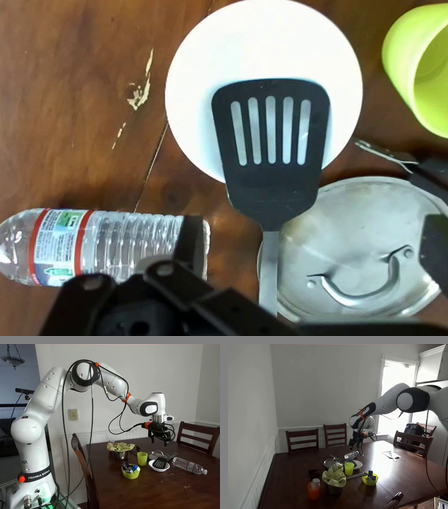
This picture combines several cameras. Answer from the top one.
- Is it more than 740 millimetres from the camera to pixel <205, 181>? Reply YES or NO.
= NO
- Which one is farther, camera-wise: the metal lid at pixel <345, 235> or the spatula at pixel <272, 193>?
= metal lid
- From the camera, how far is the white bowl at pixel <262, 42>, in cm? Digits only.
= 28.0
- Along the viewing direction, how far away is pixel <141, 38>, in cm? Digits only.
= 29.9
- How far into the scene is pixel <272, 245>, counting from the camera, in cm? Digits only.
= 33.9
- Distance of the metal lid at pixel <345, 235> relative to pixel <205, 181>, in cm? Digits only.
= 13.8
